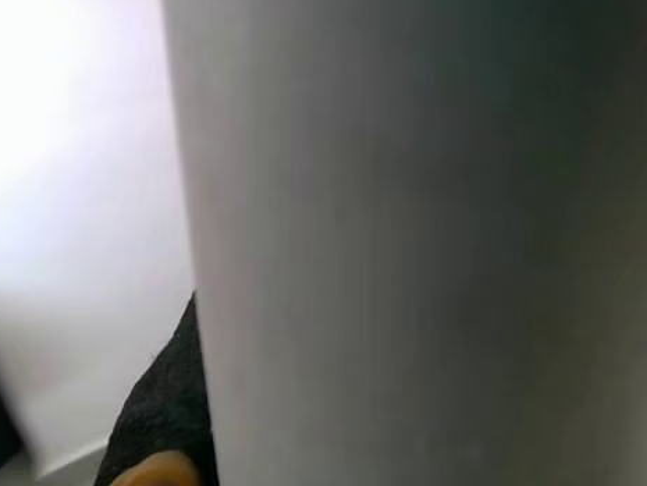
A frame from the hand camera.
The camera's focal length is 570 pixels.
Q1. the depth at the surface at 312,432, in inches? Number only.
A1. 2.4

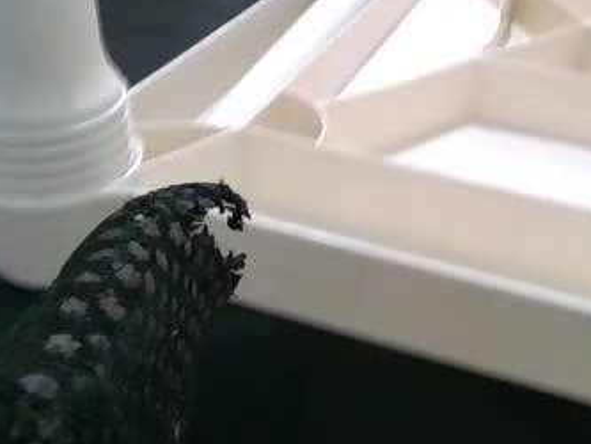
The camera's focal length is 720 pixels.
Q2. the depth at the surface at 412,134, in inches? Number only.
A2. 11.4

